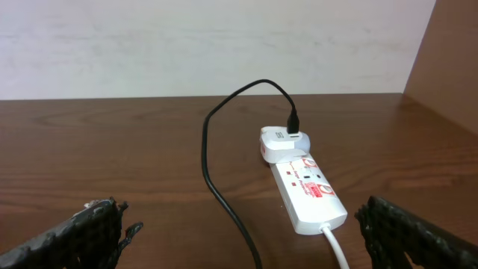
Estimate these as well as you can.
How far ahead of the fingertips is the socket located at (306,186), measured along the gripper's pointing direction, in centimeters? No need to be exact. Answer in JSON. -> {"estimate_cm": 17}
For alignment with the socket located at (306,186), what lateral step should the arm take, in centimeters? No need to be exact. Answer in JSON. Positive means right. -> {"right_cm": 8}
